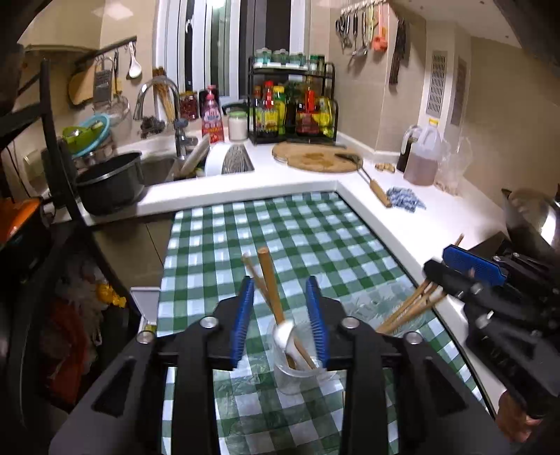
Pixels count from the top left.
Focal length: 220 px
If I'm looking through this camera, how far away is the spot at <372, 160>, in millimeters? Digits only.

758

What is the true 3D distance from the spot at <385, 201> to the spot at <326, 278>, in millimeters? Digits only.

277

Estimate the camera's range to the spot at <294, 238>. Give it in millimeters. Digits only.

482

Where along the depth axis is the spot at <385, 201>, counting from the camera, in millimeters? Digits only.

514

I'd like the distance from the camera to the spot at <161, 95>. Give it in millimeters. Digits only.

798

